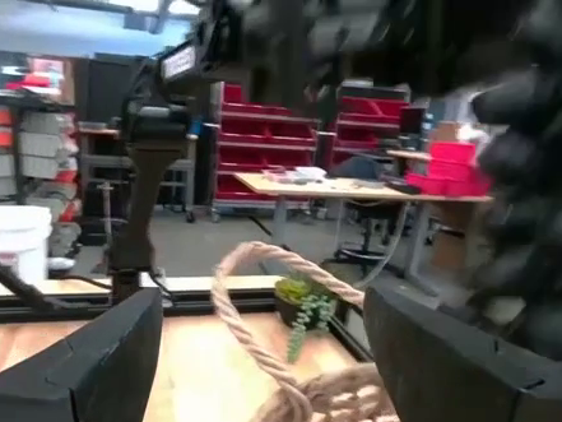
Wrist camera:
(1) fingers to the basket handle how far
Measure in millimetres. Leave out the unit.
Solution: 216
